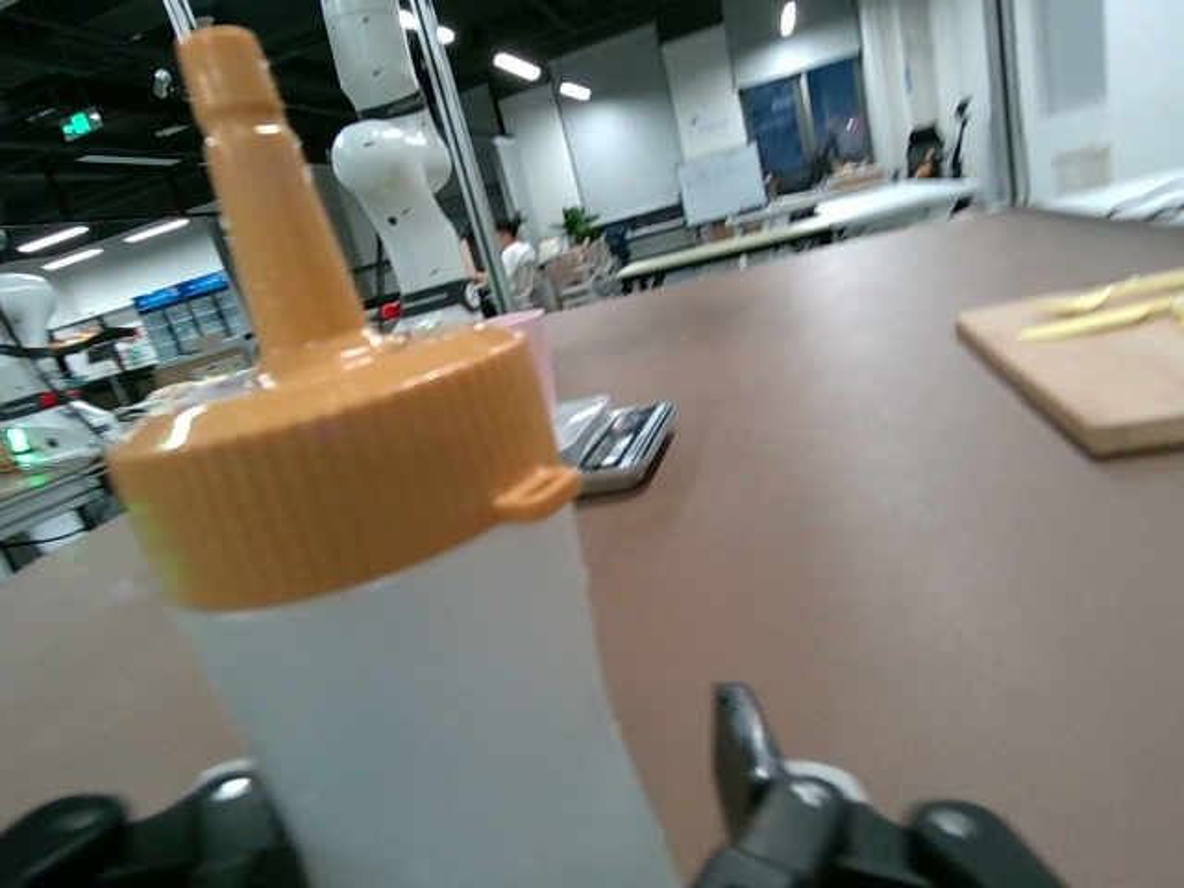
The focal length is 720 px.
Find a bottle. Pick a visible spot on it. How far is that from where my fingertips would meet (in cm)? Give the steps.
Where the fingertips would meet: at (549, 707), depth ~ 16.4 cm
Bottle: at (391, 611), depth ~ 7.6 cm
Ahead = object depth - fingertip depth = 7.6 - 16.4 = -8.8 cm
Right of the fingertips ~ -1.1 cm
Down from the fingertips ~ -4.2 cm
Distance = sqrt(ahead**2 + right**2 + down**2) = sqrt((-8.8)**2 + (-1.1)**2 + (-4.2)**2) = 9.8 cm
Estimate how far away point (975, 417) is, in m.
0.44
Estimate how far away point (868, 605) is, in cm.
28.4
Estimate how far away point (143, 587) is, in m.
0.54
